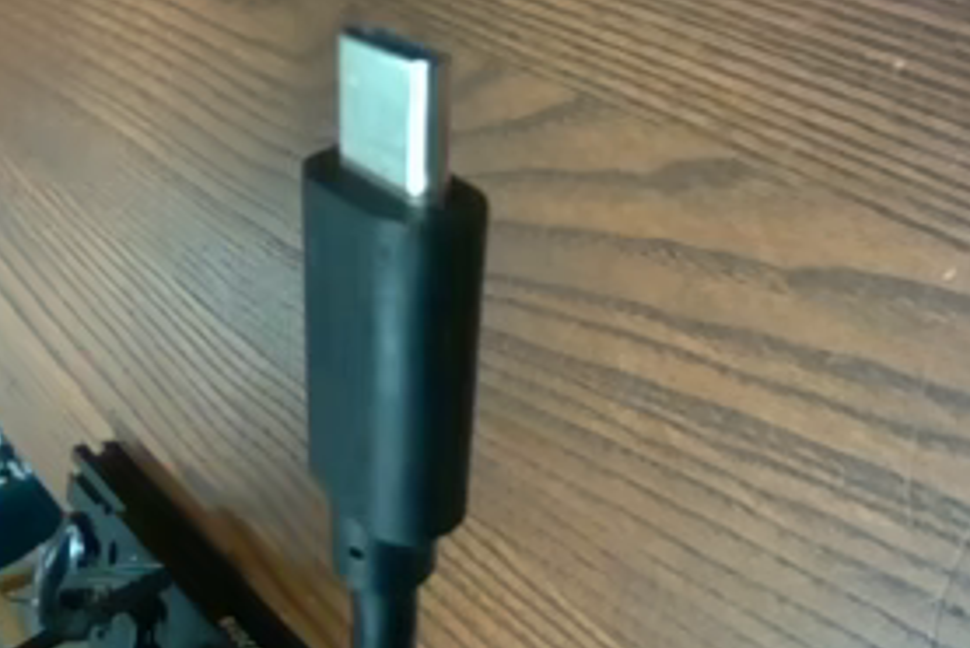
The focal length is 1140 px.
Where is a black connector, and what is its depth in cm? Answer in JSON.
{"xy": [390, 215], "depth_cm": 7.7}
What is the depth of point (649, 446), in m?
0.273
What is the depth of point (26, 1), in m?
0.507
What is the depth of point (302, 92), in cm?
36.1
